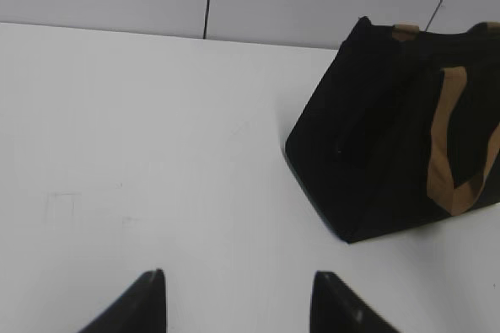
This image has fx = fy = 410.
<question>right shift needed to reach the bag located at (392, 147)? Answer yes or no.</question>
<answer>yes</answer>
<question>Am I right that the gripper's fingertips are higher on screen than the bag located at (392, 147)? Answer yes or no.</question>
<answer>no</answer>
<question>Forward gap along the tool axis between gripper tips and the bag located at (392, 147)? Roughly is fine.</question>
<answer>25 centimetres</answer>
